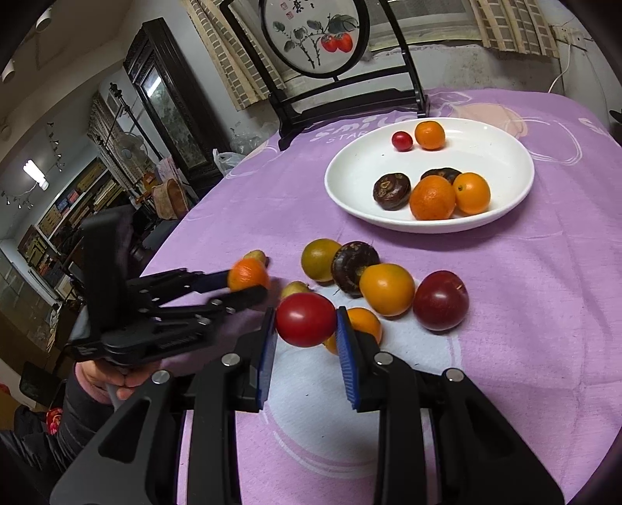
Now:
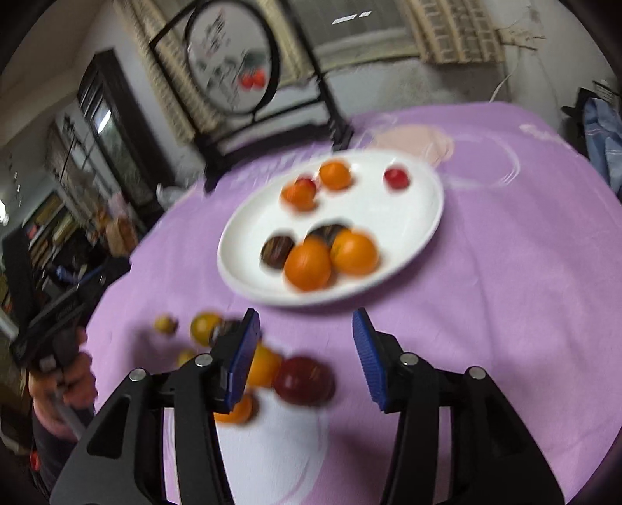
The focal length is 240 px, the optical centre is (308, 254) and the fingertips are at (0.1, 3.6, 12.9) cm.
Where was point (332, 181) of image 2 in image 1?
[428, 140]
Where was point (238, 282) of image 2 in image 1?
[360, 212]
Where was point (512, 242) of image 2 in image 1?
[585, 207]
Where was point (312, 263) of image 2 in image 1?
[443, 193]
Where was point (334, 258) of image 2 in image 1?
[457, 194]
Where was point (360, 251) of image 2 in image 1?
[480, 189]
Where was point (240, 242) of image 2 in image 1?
[343, 183]
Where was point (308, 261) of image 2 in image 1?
[439, 191]
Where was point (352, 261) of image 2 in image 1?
[472, 197]
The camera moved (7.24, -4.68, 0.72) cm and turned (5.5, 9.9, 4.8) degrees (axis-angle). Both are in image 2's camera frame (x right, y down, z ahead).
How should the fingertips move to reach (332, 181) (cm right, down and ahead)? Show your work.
In image 1: (428, 140)
Lens distortion: too large to triangulate
Estimated depth ~ 29.8 cm
Right of the camera ~ 3.0 cm
Down from the camera ~ -9.4 cm
From the fingertips = (right, down, depth) - fingertips = (3.0, -9.4, 29.8) - (0.1, 3.6, 12.9) = (2.9, -13.0, 16.9) cm
Between the fingers? no
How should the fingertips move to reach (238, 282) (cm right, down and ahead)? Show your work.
In image 1: (360, 212)
Lens distortion: small
Corrected for the turn = (360, 212) rotated by (-5.5, -9.9, -4.8) degrees = (315, 234)
Parallax in x = 315 - 238 = 77 px
Pixels from centre = 315 - 308 = 7 px
Depth = (focal length * move right - pixels from centre * move ahead) / parallax = (240 * 7.24 - 7 * 0.72) / 77 = (1737.6 - 5.04) / 77 = 1732.56 / 77 = 22.5 cm
Right of the camera ~ -6.8 cm
Down from the camera ~ 2.7 cm
From the fingertips = (right, down, depth) - fingertips = (-6.8, 2.7, 22.5) - (0.1, 3.6, 12.9) = (-6.9, -0.9, 9.6) cm
Between the fingers? no
